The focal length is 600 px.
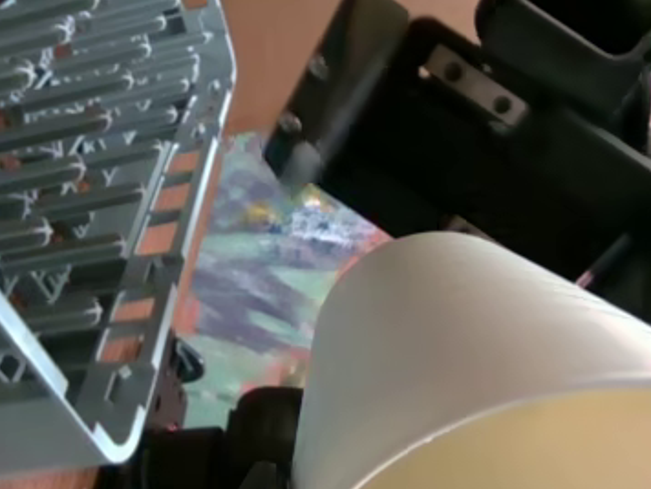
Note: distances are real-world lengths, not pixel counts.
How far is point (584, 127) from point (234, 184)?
2.497 ft

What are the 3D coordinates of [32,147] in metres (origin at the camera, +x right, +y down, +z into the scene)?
(-0.188, -0.062, 0.373)

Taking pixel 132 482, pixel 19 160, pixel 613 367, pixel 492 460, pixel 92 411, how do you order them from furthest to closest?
pixel 132 482
pixel 19 160
pixel 92 411
pixel 492 460
pixel 613 367

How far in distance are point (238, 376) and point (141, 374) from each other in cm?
78.9

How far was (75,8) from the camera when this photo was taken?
13.80 inches

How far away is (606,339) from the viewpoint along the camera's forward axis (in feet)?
0.26

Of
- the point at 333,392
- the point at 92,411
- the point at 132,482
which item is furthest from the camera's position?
the point at 132,482

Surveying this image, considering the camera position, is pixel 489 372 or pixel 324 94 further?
pixel 324 94

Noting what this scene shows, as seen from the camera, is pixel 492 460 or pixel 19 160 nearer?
pixel 492 460

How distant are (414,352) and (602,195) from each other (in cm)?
13.5

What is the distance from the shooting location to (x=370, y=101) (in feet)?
0.65

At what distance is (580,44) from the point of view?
0.593 feet

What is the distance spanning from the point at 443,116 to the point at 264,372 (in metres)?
0.93

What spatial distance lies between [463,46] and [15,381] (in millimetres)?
232

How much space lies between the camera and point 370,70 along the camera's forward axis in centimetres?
18.3

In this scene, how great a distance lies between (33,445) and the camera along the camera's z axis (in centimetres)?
26.1

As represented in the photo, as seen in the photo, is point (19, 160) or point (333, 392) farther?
point (19, 160)

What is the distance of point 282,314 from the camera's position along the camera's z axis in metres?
1.03

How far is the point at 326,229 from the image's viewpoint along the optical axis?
0.95m

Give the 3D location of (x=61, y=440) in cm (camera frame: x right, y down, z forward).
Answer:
(-12.1, 8.9, 26.0)

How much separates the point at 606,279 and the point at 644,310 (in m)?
0.03

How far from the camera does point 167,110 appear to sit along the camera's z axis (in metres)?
0.46

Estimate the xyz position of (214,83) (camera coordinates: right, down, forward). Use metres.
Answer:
(-0.110, -0.157, 0.588)
